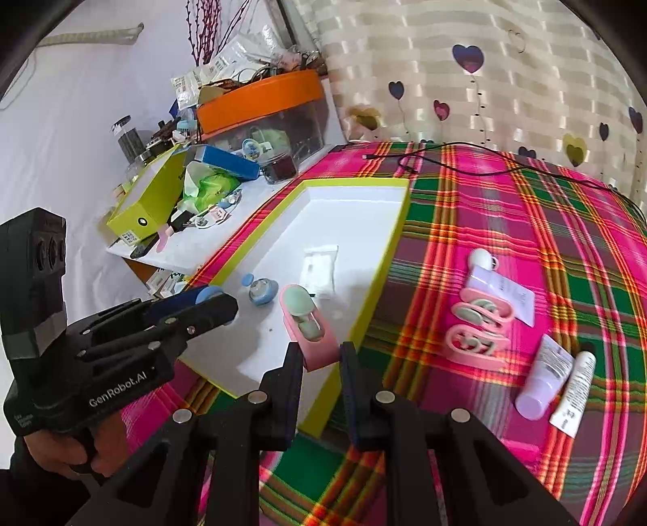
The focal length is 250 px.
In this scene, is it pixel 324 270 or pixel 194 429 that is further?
pixel 324 270

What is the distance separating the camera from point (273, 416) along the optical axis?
0.07 m

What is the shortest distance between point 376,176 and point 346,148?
21.0 centimetres

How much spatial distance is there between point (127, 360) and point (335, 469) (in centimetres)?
13.1

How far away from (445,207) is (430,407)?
0.759ft

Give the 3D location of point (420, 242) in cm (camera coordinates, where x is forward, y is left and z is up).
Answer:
(23.7, -10.2, 4.3)

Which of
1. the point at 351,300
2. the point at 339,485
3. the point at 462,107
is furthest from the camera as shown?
the point at 462,107

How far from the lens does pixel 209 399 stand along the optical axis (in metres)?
0.18

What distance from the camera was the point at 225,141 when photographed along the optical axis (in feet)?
1.72

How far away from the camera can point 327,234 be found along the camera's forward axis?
0.28 metres

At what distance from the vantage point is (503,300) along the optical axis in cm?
14.9

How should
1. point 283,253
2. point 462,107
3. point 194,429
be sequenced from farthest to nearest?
point 462,107 → point 283,253 → point 194,429

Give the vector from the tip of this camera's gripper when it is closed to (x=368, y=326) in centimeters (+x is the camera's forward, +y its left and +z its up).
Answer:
(5.6, -3.5, 0.4)

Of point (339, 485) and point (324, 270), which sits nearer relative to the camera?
point (339, 485)

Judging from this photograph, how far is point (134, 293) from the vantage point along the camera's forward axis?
794 mm

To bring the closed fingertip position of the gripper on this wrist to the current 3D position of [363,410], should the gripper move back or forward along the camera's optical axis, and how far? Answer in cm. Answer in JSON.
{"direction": "back", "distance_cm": 5.4}

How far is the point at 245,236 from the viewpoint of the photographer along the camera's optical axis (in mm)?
339

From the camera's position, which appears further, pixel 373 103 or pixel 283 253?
pixel 373 103

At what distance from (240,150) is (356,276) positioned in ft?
1.60

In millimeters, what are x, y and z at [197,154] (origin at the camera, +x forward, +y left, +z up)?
(403, 247, 260)

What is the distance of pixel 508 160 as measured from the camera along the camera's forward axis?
1.072ft

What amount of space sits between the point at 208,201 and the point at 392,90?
1.514 feet

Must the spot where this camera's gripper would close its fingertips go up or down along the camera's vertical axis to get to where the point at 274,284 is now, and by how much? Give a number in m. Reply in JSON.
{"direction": "up", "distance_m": 0.036}

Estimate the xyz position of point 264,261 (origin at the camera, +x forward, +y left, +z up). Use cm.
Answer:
(28.0, 6.5, 2.7)

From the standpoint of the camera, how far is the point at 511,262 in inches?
7.34

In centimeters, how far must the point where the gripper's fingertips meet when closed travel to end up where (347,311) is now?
7.6

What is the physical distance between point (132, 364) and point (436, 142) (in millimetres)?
622
